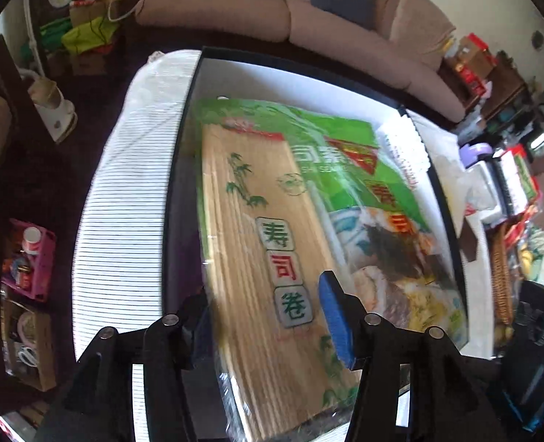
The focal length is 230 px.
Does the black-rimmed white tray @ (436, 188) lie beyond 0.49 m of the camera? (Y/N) N
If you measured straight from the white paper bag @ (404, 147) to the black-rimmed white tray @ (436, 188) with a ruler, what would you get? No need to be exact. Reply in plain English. 0.08 m or so.
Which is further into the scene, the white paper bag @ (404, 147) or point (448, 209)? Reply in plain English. The white paper bag @ (404, 147) is farther.
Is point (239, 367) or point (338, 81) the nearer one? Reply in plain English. Point (239, 367) sits closer.
